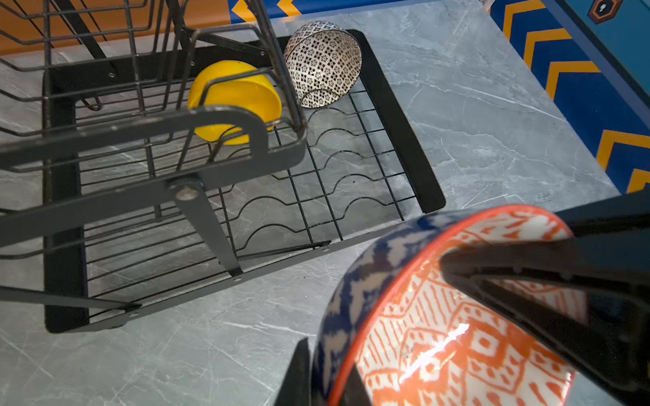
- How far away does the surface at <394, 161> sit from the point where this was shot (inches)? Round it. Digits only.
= 16
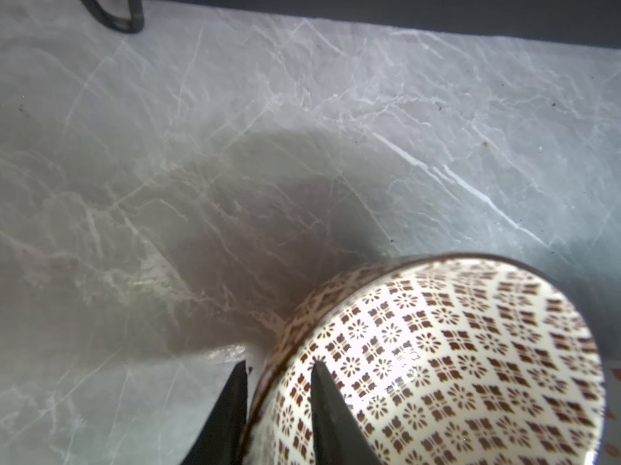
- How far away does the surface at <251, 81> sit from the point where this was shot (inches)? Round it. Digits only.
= 4
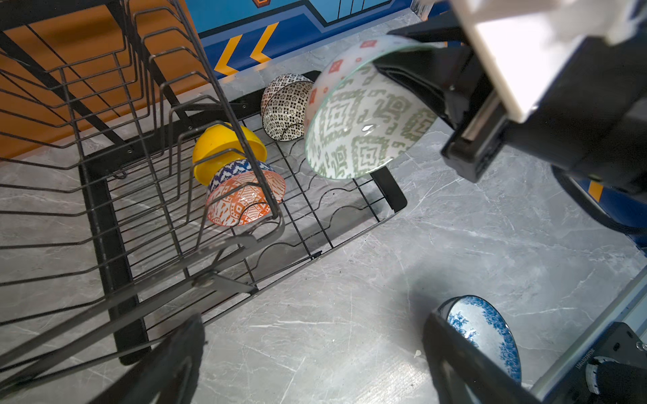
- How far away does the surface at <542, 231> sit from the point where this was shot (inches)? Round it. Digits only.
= 17
